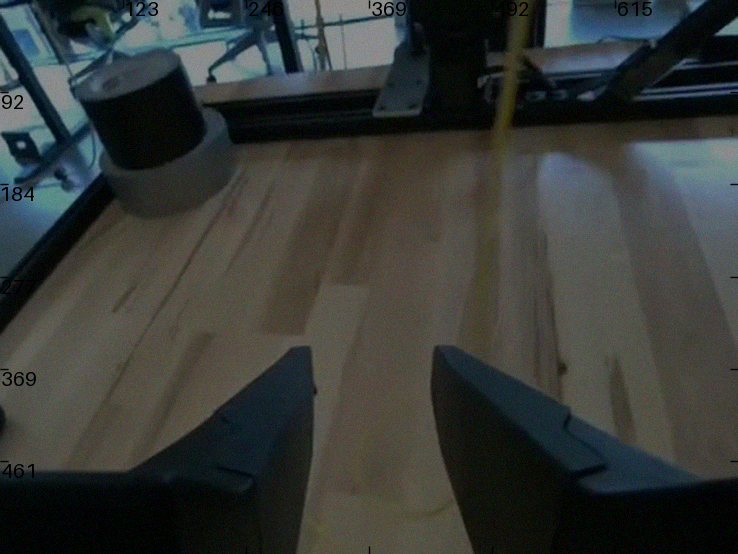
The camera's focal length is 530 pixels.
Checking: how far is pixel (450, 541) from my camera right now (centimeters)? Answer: 26.9
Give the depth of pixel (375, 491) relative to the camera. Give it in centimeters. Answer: 29.4
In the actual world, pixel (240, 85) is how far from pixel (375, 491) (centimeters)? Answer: 64.6
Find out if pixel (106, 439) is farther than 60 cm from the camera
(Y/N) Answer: N
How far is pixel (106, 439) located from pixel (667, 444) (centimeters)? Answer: 34.1
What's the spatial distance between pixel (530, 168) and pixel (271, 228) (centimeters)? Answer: 24.8
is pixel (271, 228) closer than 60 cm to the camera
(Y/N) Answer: Y
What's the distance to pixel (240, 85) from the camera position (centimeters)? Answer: 76.3
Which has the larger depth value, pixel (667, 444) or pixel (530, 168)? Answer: pixel (530, 168)
